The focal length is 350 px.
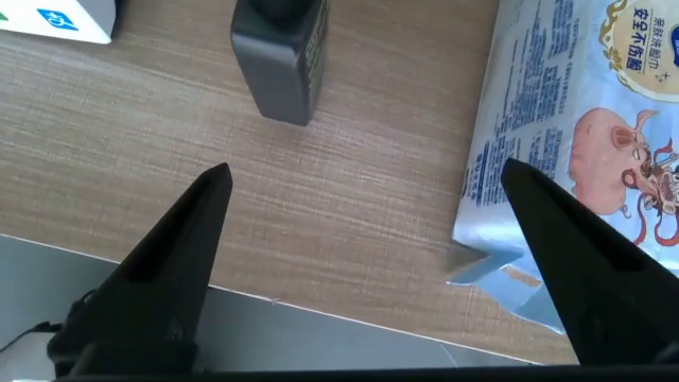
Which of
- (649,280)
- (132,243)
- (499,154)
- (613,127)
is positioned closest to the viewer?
(649,280)

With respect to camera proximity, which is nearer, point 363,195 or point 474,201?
point 474,201

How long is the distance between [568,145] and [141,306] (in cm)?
16.7

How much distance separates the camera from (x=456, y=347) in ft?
0.801

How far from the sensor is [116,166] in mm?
241

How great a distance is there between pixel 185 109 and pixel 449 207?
20.5 cm

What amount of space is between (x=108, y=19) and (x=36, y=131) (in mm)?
93

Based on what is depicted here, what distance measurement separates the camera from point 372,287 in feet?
0.790

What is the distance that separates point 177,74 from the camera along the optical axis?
0.252m

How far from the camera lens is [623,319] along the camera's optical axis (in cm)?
6.8

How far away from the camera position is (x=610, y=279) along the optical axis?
72 mm

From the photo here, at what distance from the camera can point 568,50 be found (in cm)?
16.4

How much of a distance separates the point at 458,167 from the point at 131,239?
238 mm

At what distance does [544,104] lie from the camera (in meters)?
0.167

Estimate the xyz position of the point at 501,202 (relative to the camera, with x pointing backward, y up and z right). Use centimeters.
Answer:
(-18.3, -0.7, 8.6)

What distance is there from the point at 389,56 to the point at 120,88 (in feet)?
0.658

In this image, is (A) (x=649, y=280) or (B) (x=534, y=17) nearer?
(A) (x=649, y=280)

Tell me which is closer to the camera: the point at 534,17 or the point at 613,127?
the point at 613,127

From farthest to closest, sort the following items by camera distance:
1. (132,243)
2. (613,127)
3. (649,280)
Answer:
(132,243)
(613,127)
(649,280)

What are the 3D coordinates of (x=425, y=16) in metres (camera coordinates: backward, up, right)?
(-0.274, 0.138, 0.069)

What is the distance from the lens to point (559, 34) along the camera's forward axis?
0.172 m

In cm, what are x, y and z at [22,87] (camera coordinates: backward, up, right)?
(-24.4, 7.3, -22.6)
